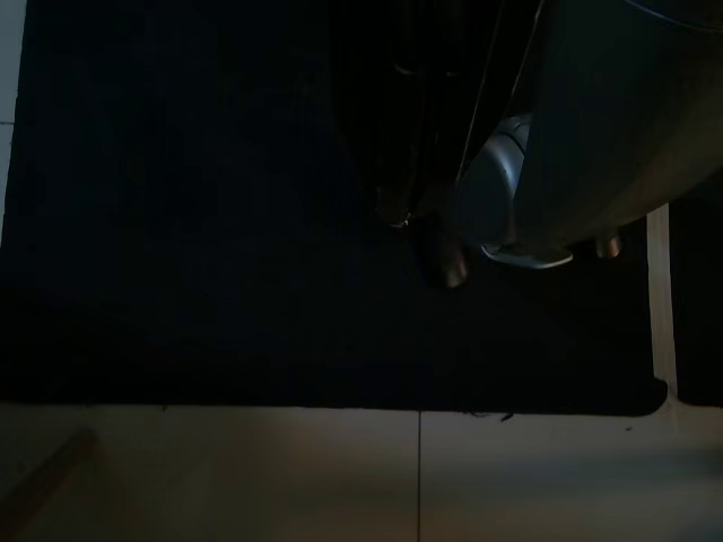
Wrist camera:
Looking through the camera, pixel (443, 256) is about 63.3cm away.
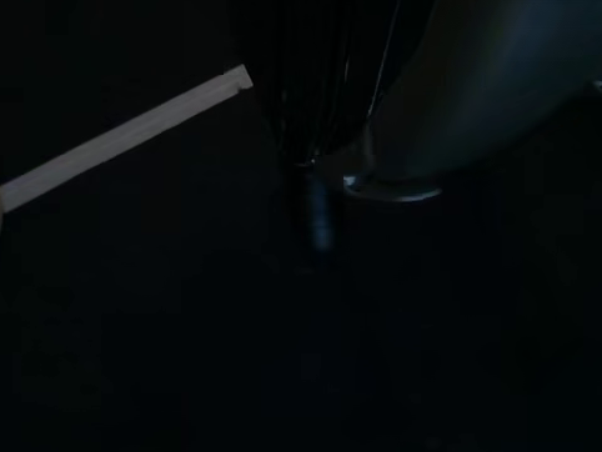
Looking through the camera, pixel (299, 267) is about 53.6cm away.
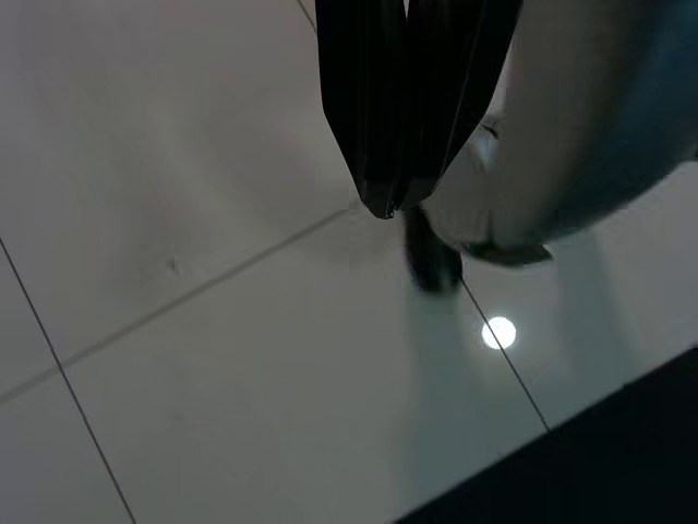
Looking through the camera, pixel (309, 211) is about 64.6cm away.
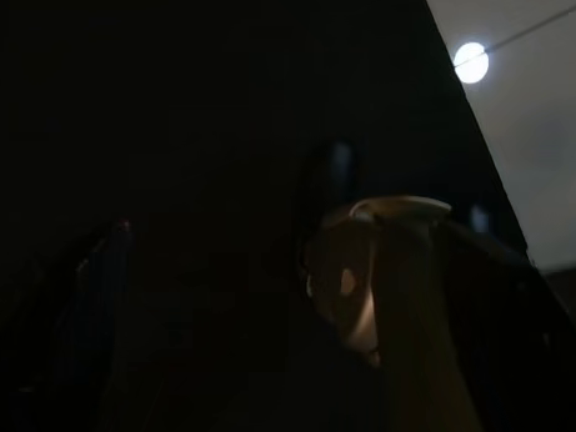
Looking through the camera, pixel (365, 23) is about 55.7cm away.
